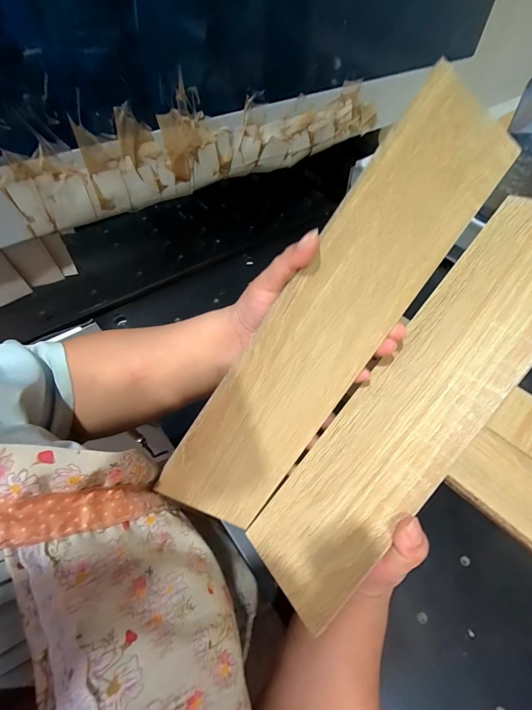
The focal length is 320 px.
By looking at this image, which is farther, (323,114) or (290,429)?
(323,114)

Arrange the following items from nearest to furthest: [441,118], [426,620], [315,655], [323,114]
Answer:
[441,118], [315,655], [426,620], [323,114]

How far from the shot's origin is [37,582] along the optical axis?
17.2 centimetres

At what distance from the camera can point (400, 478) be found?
240 millimetres

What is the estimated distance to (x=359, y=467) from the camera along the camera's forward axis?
0.848ft

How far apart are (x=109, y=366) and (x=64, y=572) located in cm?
14.5

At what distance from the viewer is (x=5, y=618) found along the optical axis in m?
0.162

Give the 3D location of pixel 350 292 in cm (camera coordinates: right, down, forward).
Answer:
(6.5, -4.7, 24.5)

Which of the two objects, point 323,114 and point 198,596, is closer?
point 198,596

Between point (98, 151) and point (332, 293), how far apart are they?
341 millimetres

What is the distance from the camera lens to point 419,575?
34.0 centimetres

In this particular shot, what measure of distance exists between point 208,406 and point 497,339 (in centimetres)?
22.6

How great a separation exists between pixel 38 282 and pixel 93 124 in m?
0.251

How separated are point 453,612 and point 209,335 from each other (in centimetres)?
36.3

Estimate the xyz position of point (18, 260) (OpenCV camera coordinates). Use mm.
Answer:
(-331, -127, 443)

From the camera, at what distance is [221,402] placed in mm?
256

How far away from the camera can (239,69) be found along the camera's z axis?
72.3 cm

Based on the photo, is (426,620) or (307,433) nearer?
(307,433)

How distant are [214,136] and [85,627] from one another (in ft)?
1.710

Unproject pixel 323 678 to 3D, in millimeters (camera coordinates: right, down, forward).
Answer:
(42, 233, 233)

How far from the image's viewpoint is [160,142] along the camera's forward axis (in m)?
0.412

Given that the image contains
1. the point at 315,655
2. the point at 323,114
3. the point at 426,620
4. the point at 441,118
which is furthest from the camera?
the point at 323,114

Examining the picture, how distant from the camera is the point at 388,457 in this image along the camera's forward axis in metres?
0.249
